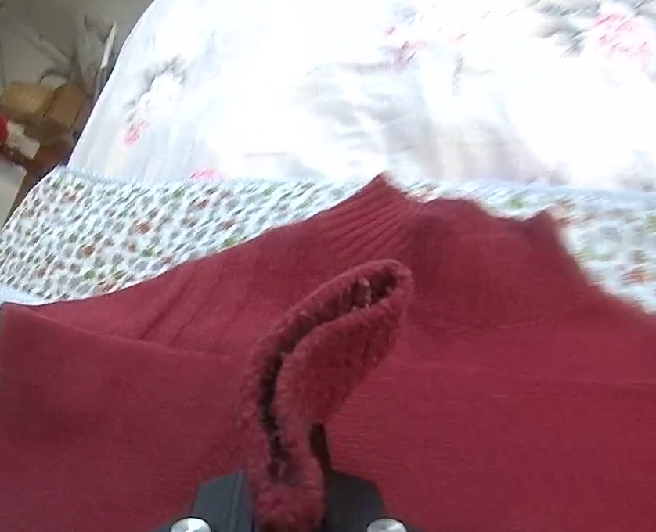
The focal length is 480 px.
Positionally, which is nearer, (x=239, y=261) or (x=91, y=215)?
(x=239, y=261)

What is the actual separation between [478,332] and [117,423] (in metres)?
0.192

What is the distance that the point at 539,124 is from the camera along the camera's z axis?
1.455ft

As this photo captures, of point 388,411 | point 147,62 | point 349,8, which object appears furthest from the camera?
point 147,62

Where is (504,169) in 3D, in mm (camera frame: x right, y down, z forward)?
(172, -97, 442)

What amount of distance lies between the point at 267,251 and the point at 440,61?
0.388 meters

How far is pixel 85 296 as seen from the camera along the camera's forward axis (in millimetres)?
382

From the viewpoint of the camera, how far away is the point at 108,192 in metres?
0.473

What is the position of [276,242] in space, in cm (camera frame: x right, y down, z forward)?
(-3.2, -1.5, 30.1)

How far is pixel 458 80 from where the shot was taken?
20.31 inches

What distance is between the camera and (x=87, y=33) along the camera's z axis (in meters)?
1.902

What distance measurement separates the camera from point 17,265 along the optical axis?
435 millimetres

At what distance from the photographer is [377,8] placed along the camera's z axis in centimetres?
65.6

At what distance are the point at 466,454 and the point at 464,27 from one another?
0.551m

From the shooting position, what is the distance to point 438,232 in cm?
26.5

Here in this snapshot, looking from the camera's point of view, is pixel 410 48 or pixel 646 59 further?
pixel 410 48

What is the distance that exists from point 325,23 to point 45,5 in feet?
6.884

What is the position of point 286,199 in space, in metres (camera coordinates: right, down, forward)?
(-0.031, -0.052, 0.372)

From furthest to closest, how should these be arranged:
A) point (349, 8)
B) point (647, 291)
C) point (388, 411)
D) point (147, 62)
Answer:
point (147, 62), point (349, 8), point (647, 291), point (388, 411)

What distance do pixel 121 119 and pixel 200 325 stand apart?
31.01 inches

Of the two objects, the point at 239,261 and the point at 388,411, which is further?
the point at 239,261

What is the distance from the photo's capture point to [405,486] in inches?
6.67

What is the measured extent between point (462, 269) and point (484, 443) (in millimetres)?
105
